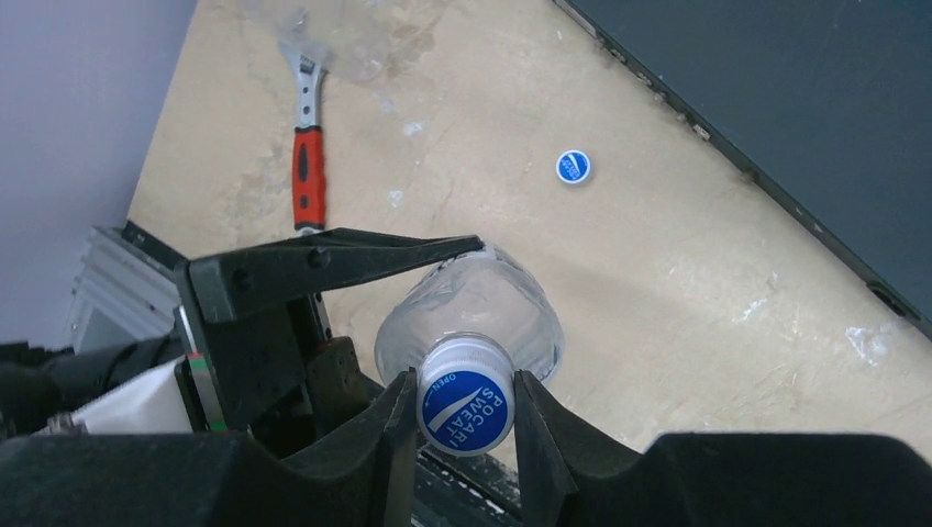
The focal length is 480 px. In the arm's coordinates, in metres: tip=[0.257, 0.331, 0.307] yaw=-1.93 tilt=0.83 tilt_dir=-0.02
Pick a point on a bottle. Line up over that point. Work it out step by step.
Bottle: at (467, 357)
Where the gripper would land: (466, 386)
Error right in the image ≈ 0.005 m
Error up in the image ≈ 0.012 m
Image right, in the arm's axes = (cos(yaw), sin(yaw)) = (cos(-1.93), sin(-1.93)) = (-0.352, -0.936)
Image up, in the arm's axes = (-sin(yaw), cos(yaw)) = (0.936, -0.352)
Move = error right × image right + error up × image up = 0.005 × (-0.352, -0.936) + 0.012 × (0.936, -0.352) = (0.009, -0.009) m
Target = tip + move = (0.257, 0.331) + (0.009, -0.009) = (0.266, 0.322) m
Distance to move = √(0.009² + (-0.009)²) = 0.013 m
Lined up to begin with (within 0.02 m)? 0.013 < 0.02, so yes
